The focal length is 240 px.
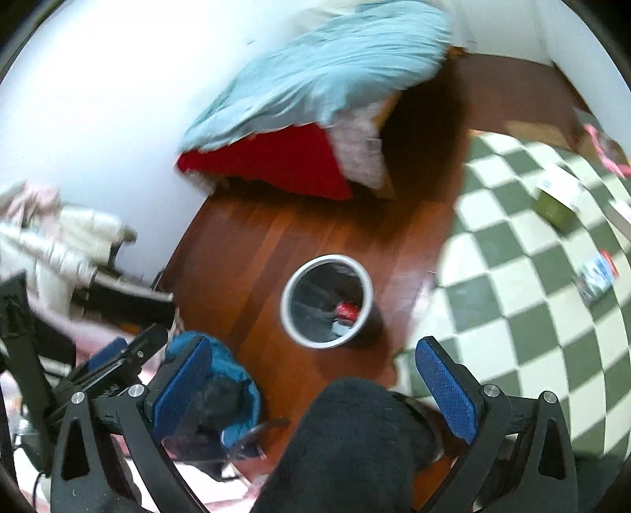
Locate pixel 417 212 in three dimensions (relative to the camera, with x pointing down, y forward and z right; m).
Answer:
(-0.225, 0.907, 0.416)

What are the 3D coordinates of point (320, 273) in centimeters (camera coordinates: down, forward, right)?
(1.5, 71.2, 1.8)

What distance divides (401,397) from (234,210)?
158.1 centimetres

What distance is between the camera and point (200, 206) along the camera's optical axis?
71.93 inches

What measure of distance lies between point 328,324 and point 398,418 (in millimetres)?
554

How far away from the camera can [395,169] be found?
41.70 inches

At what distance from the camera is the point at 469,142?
0.415 meters

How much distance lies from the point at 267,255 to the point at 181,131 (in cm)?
129.6

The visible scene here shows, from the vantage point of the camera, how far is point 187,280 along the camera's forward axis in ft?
5.027

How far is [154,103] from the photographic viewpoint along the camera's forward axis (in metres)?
1.205

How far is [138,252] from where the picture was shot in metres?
1.503

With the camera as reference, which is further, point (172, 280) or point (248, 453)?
point (172, 280)

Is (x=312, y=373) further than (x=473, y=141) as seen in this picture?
Yes

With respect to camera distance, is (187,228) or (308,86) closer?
(308,86)

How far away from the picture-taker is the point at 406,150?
1079 millimetres

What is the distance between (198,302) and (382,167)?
1.237 metres

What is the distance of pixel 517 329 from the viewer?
24.3cm
